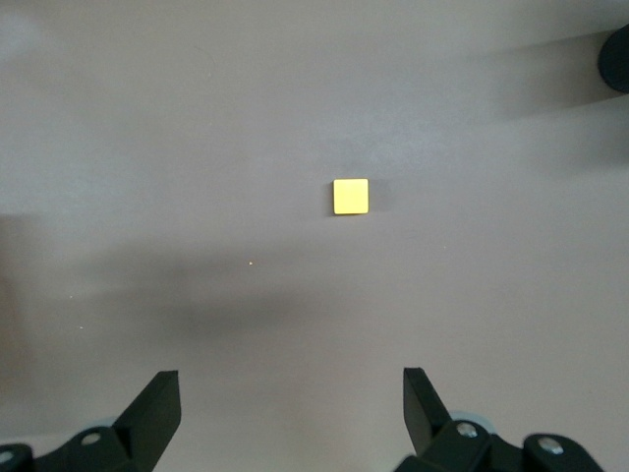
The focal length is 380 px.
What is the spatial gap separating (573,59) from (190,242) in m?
0.65

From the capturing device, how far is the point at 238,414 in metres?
0.66

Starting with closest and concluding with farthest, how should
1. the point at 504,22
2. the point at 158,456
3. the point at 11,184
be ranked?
the point at 158,456, the point at 504,22, the point at 11,184

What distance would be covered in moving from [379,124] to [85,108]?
18.21 inches

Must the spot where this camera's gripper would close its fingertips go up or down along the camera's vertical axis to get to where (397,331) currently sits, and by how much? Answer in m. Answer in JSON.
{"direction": "down", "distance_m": 0.095}

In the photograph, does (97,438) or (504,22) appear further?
(504,22)

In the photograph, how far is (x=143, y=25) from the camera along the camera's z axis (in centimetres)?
57.3

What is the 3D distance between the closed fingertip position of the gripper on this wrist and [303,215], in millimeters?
451

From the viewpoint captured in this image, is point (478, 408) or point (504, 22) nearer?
point (504, 22)

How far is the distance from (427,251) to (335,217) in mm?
155

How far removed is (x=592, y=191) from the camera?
1.910 ft

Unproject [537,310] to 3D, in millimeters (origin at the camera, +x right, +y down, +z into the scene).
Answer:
(357, 118, 611)

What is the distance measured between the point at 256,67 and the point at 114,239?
358mm

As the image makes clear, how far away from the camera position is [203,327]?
63.6cm

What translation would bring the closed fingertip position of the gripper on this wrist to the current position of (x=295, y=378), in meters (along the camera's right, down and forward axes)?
(-0.026, 0.178, 0.479)

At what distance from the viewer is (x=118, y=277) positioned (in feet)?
2.07

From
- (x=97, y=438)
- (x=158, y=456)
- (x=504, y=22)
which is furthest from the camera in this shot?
(x=504, y=22)

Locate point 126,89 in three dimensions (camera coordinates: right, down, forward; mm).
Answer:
(-297, -230, 587)

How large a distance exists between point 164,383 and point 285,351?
20.48 inches

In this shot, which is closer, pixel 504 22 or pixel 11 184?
pixel 504 22

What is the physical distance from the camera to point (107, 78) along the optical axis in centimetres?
58.6

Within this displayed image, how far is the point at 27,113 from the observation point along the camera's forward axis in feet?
1.96

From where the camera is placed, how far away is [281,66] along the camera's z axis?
57.4cm

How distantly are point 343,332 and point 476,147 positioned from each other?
360mm

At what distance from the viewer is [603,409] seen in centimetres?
63.0

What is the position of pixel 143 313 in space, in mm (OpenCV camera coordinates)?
(-291, 127, 637)

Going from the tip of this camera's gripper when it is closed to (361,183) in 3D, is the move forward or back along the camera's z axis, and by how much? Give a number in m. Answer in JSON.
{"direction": "forward", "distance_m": 0.390}
